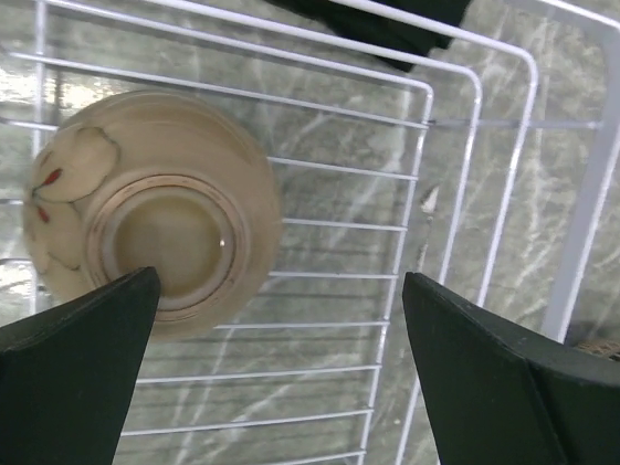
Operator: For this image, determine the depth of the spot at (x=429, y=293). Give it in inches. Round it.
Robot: 5 in
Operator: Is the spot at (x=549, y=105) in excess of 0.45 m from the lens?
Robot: no
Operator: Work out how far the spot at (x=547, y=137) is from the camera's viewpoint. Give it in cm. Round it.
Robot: 30 cm
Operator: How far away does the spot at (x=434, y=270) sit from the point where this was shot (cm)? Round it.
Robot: 30 cm
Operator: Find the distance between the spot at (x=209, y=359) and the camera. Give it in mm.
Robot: 255 mm
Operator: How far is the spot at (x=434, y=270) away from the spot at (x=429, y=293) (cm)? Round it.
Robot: 18 cm
